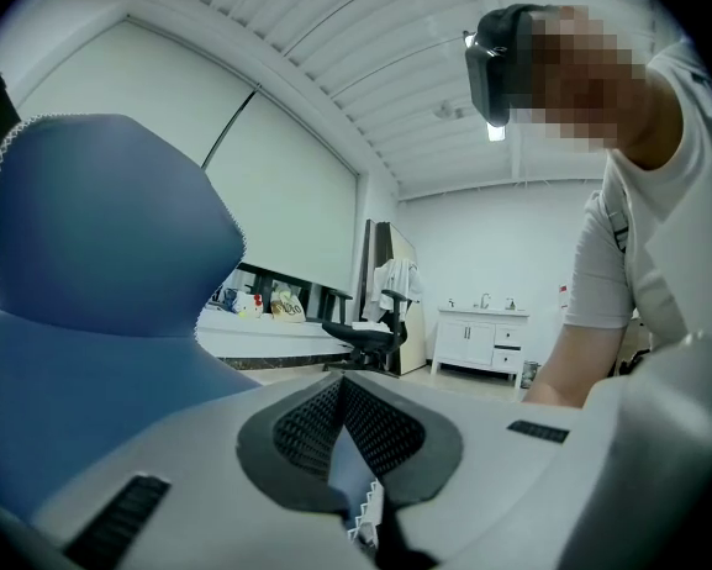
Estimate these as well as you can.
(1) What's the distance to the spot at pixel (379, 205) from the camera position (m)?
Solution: 2.76
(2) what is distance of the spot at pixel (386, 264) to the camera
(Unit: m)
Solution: 1.90
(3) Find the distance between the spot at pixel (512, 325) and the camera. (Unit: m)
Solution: 1.70
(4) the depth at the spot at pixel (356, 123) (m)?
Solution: 2.04
